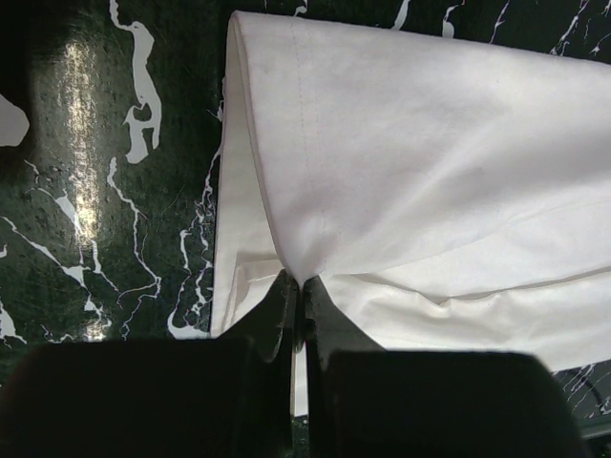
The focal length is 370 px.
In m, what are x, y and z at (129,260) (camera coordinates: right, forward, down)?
(-0.083, 0.174, 0.013)

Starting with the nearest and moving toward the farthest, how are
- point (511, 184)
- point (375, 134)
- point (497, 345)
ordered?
point (375, 134), point (511, 184), point (497, 345)

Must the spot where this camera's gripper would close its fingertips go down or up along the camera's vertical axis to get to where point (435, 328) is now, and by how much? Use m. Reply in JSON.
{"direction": "down", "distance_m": 0.047}

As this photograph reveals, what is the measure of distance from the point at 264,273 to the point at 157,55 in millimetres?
108

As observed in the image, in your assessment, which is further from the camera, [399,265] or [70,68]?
[399,265]

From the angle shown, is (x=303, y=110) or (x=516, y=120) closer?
(x=303, y=110)

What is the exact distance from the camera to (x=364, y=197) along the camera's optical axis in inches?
6.76

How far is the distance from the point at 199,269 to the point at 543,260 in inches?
9.05

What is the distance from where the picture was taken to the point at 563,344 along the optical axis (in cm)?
31.9

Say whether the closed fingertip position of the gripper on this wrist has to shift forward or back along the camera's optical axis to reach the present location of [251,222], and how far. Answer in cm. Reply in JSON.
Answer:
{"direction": "forward", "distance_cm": 3.1}

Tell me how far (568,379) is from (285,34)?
0.439 metres

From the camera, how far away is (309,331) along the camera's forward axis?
0.288 feet

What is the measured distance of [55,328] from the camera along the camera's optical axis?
0.180 metres

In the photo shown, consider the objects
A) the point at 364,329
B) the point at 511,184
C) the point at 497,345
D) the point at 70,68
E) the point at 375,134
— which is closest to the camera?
the point at 70,68

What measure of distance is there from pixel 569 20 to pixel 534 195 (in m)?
0.086

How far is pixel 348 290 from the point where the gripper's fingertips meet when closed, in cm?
7.1

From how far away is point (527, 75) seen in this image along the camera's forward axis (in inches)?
6.92

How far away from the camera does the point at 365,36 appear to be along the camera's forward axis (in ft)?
0.486

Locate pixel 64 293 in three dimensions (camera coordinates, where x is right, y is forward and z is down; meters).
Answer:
(-0.113, 0.172, 0.028)

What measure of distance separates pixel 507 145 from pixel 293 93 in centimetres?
11.6

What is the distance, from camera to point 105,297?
179 mm

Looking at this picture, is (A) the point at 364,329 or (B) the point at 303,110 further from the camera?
(A) the point at 364,329

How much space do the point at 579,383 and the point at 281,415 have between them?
0.475 m

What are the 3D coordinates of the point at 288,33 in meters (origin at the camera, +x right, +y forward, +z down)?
(-0.007, 0.140, -0.075)

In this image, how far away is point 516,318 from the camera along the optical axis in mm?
280

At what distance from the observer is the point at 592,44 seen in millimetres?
190

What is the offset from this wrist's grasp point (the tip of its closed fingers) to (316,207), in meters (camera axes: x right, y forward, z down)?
(0.006, 0.015, -0.030)
